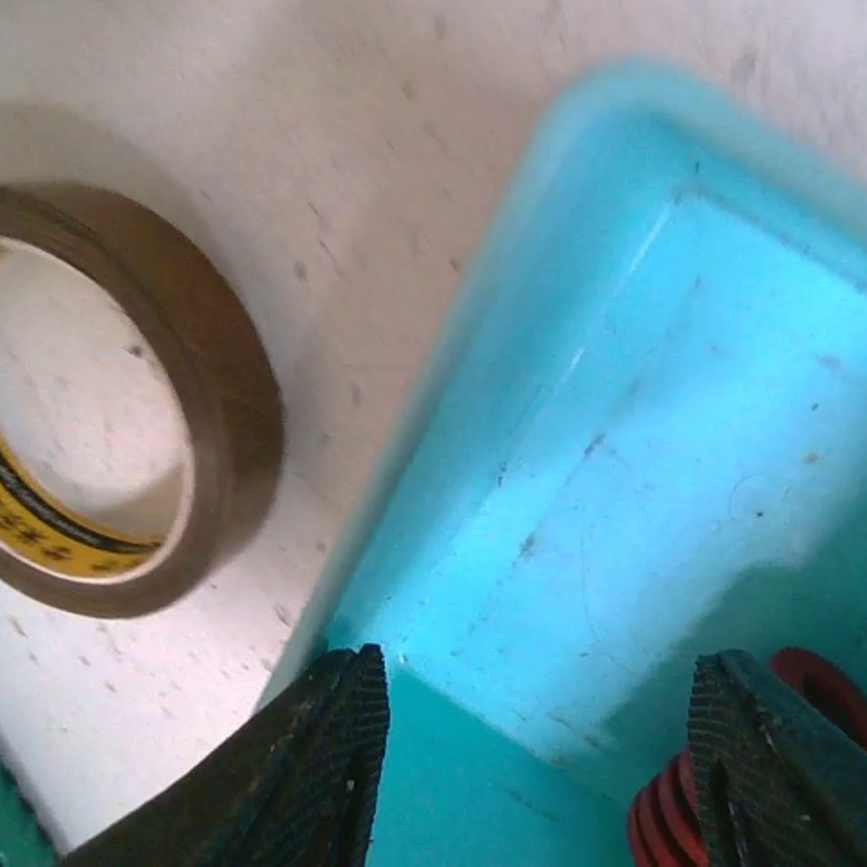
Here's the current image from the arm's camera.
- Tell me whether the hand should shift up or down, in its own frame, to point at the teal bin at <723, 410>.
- up
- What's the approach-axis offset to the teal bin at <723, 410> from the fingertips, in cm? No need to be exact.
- 5 cm
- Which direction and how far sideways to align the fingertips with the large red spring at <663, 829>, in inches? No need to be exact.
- right: 1 in
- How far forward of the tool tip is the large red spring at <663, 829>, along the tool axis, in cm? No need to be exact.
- 3 cm
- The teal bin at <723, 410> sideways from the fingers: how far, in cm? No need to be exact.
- right: 3 cm
